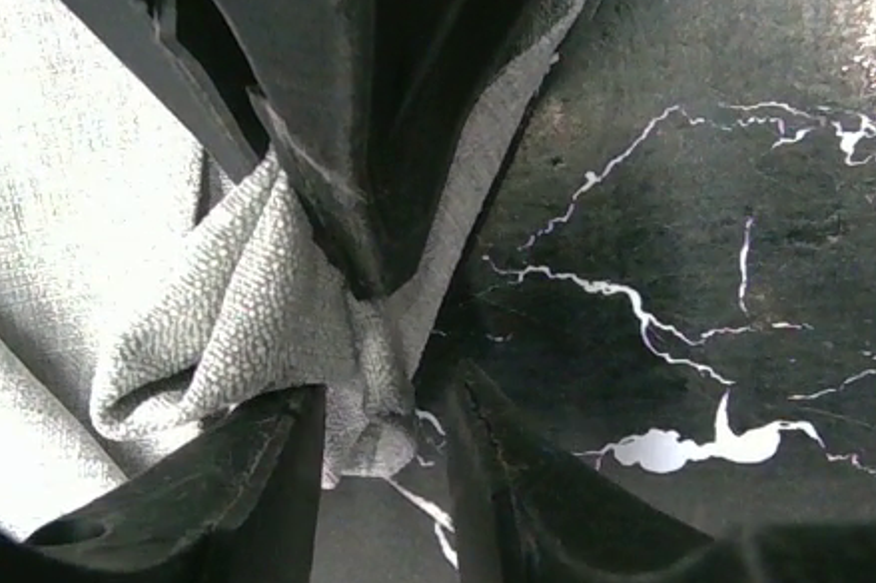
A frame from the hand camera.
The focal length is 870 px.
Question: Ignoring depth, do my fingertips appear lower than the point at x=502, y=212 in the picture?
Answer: yes

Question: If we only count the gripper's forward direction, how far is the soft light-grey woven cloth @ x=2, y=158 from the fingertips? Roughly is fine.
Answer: 4 centimetres

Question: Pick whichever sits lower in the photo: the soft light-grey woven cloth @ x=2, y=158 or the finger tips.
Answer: the finger tips

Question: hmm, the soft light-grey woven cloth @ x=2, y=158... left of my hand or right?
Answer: left

